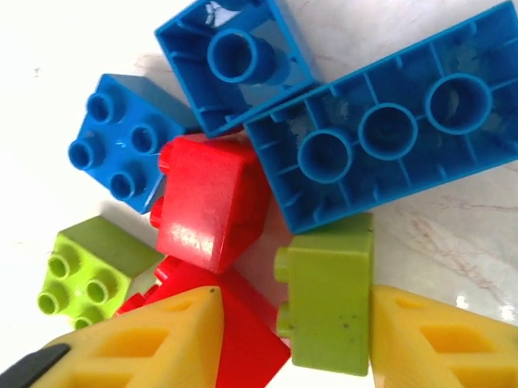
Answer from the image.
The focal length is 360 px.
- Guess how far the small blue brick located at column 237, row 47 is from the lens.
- 10.1 centimetres
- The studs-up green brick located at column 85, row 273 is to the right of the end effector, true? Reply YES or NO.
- NO
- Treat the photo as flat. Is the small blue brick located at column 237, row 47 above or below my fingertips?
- Above
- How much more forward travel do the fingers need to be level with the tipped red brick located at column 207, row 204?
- 1.0 centimetres
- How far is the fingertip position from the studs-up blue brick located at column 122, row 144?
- 6.9 centimetres
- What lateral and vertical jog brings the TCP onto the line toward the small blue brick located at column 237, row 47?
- Left by 1.6 centimetres, up by 5.8 centimetres
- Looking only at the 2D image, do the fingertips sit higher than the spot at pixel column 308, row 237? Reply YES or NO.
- NO
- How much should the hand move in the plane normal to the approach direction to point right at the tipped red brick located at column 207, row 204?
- Left by 2.2 centimetres, up by 2.4 centimetres
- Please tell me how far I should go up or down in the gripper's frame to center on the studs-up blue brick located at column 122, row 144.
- Up by 3.1 centimetres
